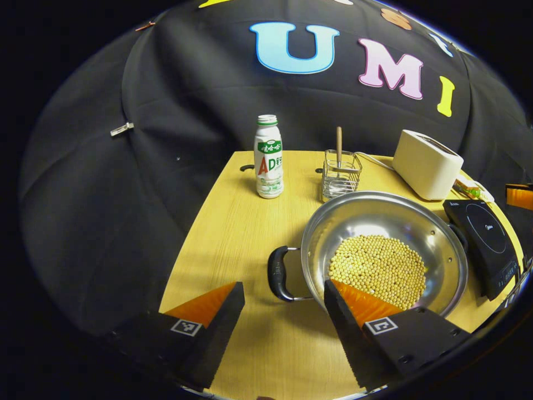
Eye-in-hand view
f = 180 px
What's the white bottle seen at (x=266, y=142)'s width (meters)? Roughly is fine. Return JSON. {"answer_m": 0.05}
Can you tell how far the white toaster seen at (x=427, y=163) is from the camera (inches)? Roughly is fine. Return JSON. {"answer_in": 14}
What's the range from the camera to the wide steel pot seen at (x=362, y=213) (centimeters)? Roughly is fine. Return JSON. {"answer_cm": 29}
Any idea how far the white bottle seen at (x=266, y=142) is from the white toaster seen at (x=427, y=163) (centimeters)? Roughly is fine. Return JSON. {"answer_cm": 42}
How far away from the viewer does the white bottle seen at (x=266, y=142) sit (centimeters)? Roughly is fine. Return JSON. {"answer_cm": 32}
